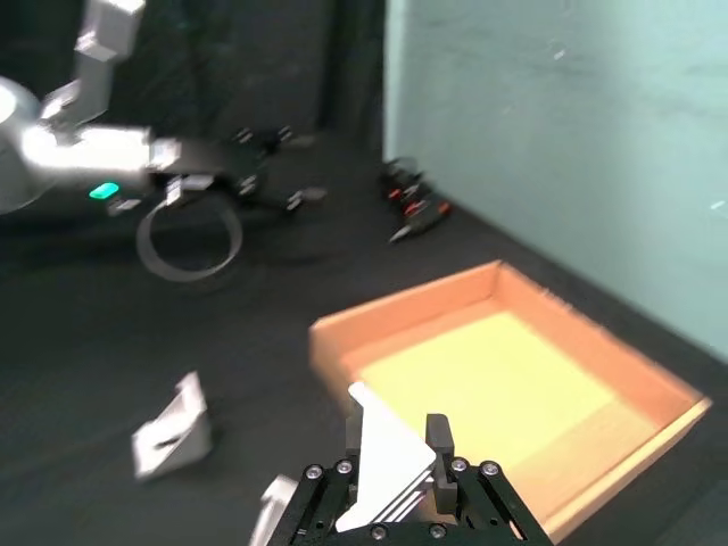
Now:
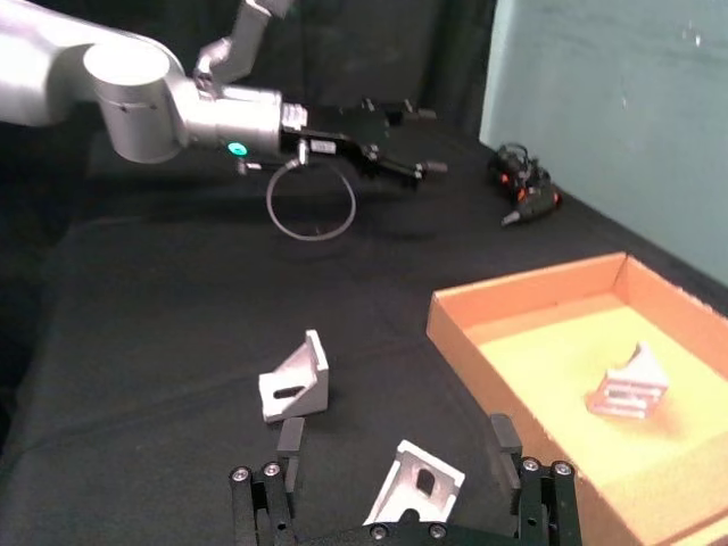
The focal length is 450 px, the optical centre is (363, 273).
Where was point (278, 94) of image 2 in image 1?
[147, 130]
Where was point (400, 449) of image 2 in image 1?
[268, 492]
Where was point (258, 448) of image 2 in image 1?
[135, 505]
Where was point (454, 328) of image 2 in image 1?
[334, 355]
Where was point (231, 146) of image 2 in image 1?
[96, 189]
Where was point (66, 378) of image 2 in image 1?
out of view
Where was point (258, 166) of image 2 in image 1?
[134, 204]
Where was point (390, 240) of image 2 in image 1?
[282, 266]
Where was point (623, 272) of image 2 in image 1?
[498, 279]
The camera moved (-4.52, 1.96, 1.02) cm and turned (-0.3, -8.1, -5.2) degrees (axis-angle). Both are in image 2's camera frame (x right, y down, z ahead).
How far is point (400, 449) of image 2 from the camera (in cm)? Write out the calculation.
Same point in image 1: (268, 492)
Lens distortion: small
Corrected for the turn = (268, 492) rotated by (0.3, 8.1, 5.2) degrees = (314, 478)
Disparity in x = 314 − 400 = -86 px
Pixels from centre = 314 − 363 = -49 px
Depth = (focal length × move right − pixels from centre × move ahead) ÷ disparity = (450 × (-4.52) − (-49) × 1.02) ÷ (-86) = (-2034 − (-49.98)) ÷ (-86) = -1984.02 ÷ (-86) = 23.1 cm
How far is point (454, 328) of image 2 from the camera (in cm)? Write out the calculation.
Same point in image 1: (334, 355)
Lens distortion: small
Corrected for the turn = (334, 355) rotated by (0.3, 8.1, 5.2) degrees = (390, 352)
Disparity in x = 390 − 454 = -64 px
Pixels from centre = 390 − 363 = 27 px
Depth = (focal length × move right − pixels from centre × move ahead) ÷ disparity = (450 × (-4.52) − 27 × 1.02) ÷ (-64) = (-2034 − 27.54) ÷ (-64) = -2061.54 ÷ (-64) = 32.2 cm
